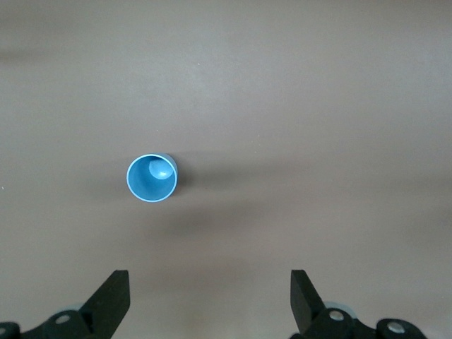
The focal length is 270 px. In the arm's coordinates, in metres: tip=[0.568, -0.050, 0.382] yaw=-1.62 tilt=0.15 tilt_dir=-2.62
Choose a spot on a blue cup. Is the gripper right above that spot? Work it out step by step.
Blue cup: at (152, 172)
Going straight down, the gripper lands at: (206, 162)
Gap right in the image ≈ -0.102 m
Gap up in the image ≈ -0.014 m
Image right, in the arm's axes = (cos(yaw), sin(yaw)) = (cos(-1.62), sin(-1.62)) = (-0.049, -0.999)
Image up, in the arm's axes = (-sin(yaw), cos(yaw)) = (0.999, -0.049)
Move = gap right × image right + gap up × image up = -0.102 × (-0.049, -0.999) + (-0.014) × (0.999, -0.049) = (-0.009, 0.103) m
Goal = tip + move = (0.568, -0.050) + (-0.009, 0.103) = (0.559, 0.053) m
Distance to move = √((-0.009)² + 0.103²) = 0.103 m
Lined up (within 0.02 m)? 0.103 ≥ 0.02, so no
